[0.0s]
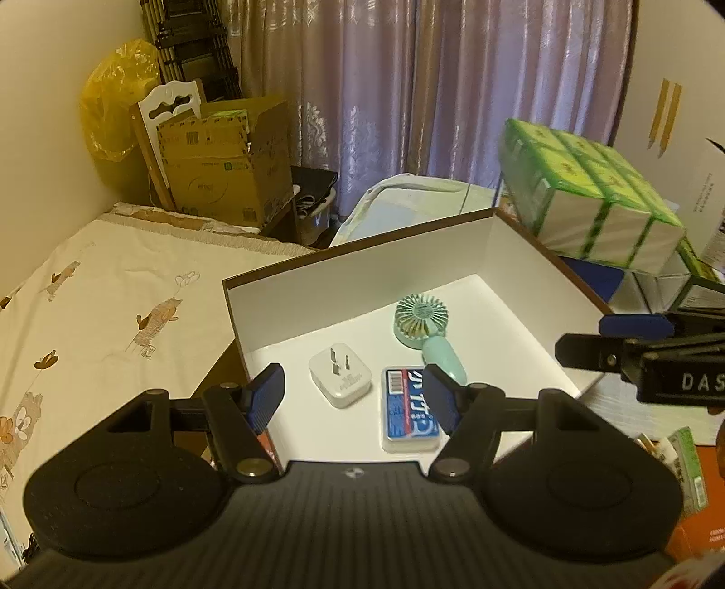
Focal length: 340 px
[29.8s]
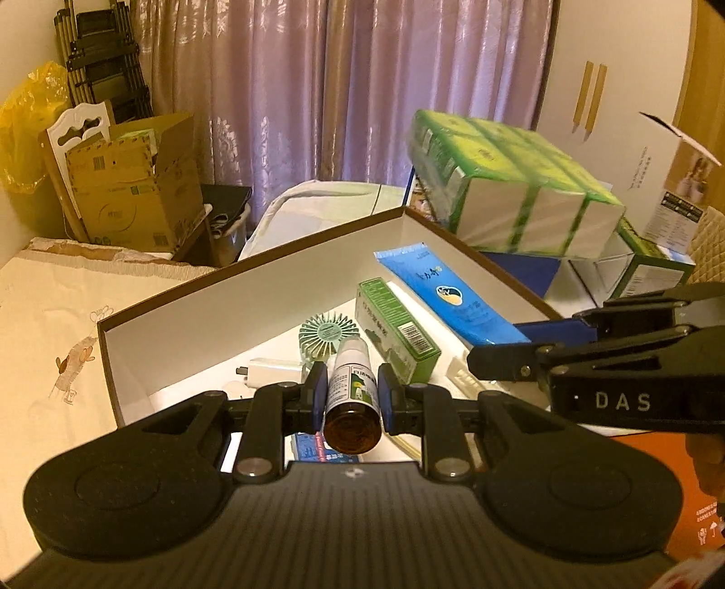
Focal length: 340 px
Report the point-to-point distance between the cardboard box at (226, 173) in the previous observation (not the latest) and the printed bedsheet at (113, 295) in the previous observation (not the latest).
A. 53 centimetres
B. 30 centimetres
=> A. 53 centimetres
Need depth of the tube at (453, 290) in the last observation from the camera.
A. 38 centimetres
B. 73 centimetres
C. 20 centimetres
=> C. 20 centimetres
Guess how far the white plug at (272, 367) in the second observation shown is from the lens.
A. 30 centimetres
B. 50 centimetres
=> A. 30 centimetres
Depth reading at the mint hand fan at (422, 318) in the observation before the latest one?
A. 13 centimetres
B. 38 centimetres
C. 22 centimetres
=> B. 38 centimetres
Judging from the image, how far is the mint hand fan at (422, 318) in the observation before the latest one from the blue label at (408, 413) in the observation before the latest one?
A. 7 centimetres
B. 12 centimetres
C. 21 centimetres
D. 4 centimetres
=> B. 12 centimetres
